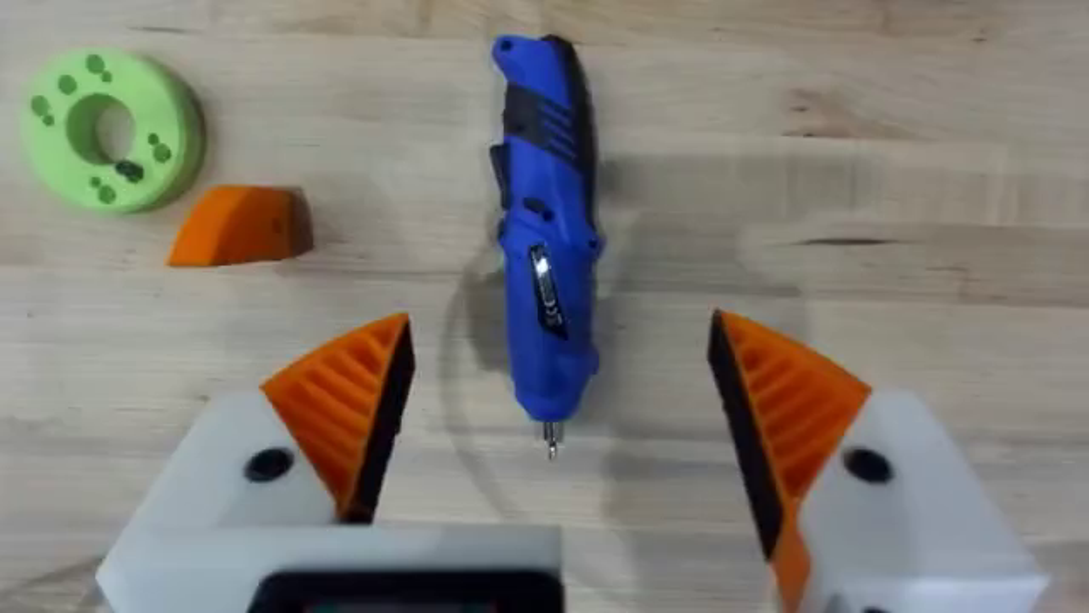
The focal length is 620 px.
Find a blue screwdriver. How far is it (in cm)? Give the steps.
Pixel: (545, 222)
Opposite edges: (535, 37), (563, 423)
Size in the image = sqrt((563 - 535)^2 + (423 - 37)^2) = 387 px
True size ≈ 20.0 cm
Depth = focal length * true size / size in the image = 620 * 20.0 / 387 = 32.0 cm
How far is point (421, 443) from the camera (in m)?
0.372
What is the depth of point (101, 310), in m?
0.366
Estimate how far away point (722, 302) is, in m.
0.360
